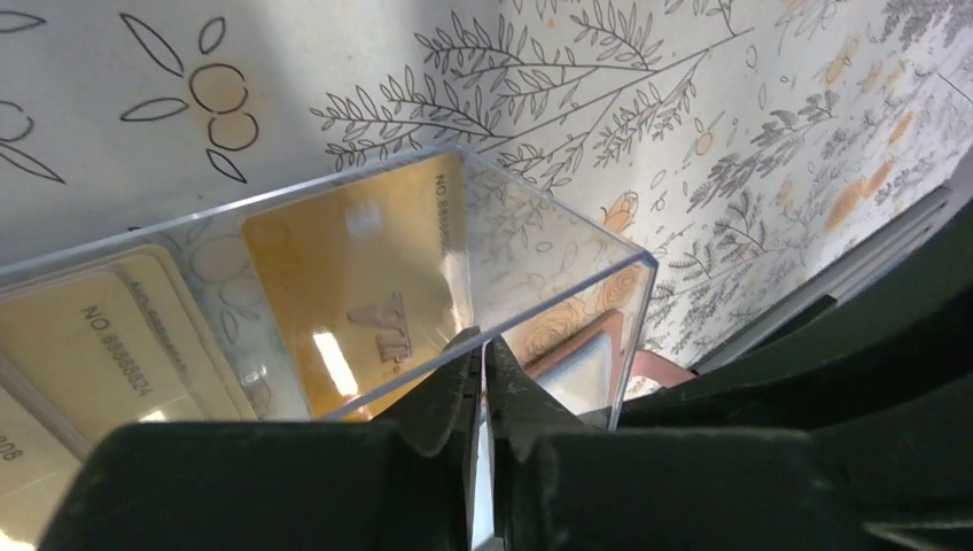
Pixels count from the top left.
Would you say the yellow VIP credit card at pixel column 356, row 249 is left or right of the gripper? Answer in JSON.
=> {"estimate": "left"}
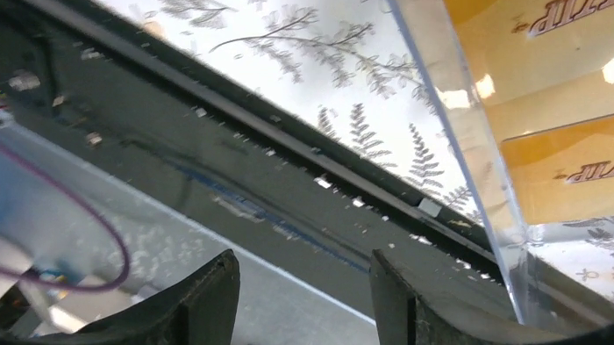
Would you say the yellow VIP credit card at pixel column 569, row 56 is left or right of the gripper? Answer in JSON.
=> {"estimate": "right"}
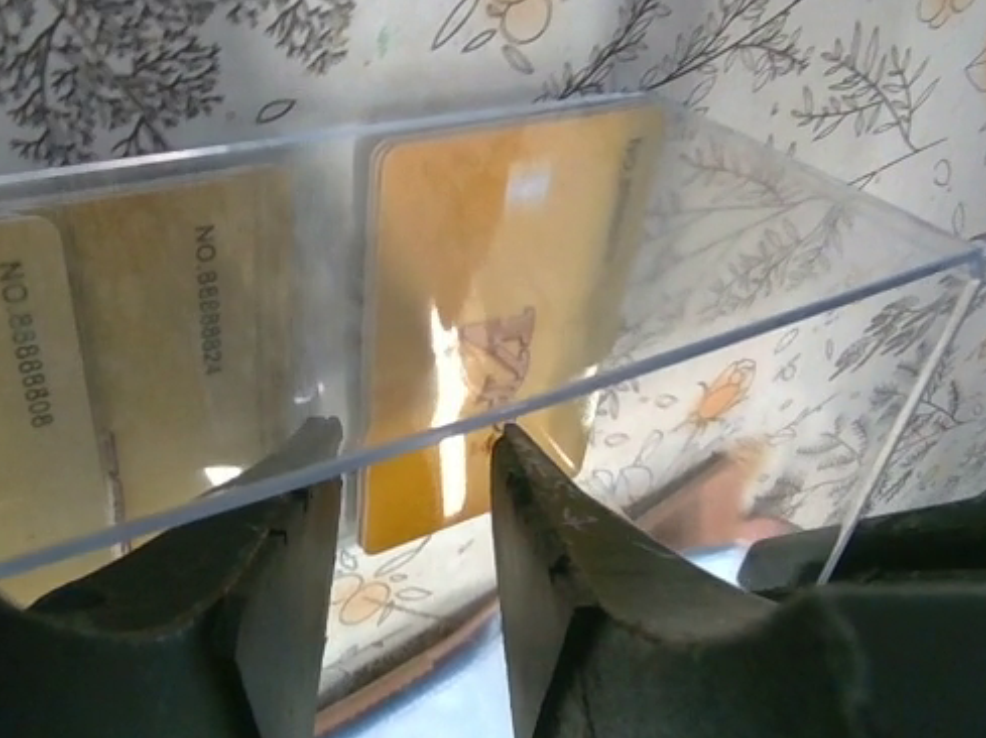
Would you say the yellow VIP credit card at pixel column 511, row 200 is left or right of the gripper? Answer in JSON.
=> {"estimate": "right"}
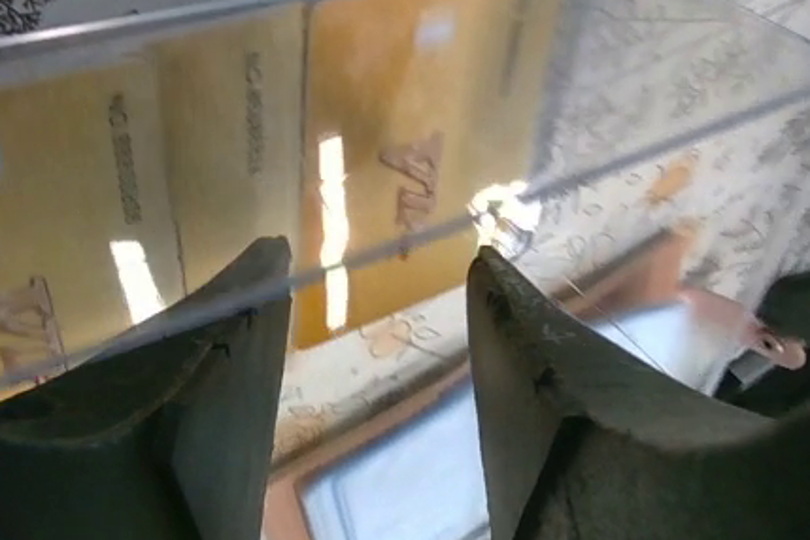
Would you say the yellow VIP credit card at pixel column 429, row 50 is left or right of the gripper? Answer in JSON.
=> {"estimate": "right"}
